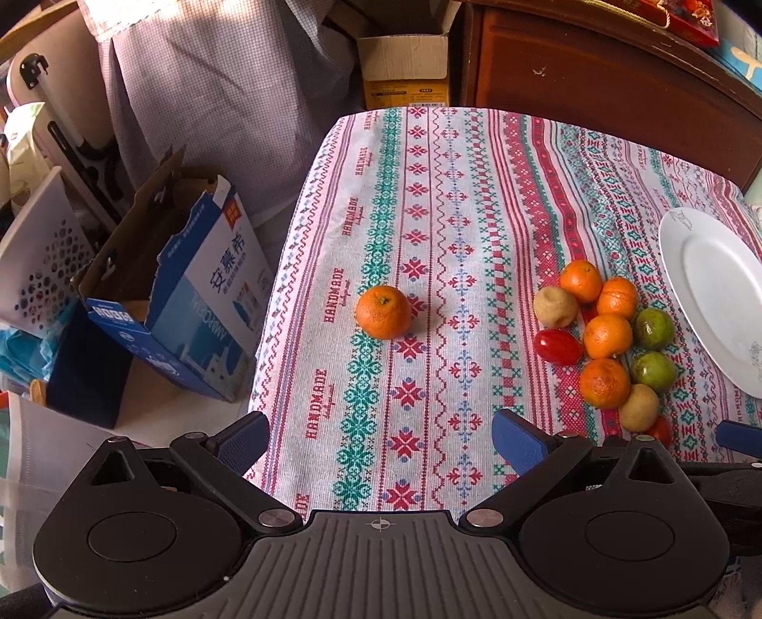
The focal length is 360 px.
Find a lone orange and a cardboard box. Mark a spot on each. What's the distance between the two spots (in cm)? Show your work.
Lone orange: at (383, 311), depth: about 19.1 cm
Cardboard box: at (405, 66), depth: about 39.1 cm
Difference across the image: about 35.3 cm
Depth difference = 39.1 - 19.1 = 20.0 cm
Straight-line distance = sqrt(difference across the image^2 + depth difference^2) = sqrt(35.3^2 + 20.0^2) = 40.6 cm
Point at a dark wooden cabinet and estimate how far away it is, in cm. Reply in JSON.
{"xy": [595, 80], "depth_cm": 25.8}
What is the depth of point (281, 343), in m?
0.205
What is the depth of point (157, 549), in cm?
4.4
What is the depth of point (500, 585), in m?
0.043
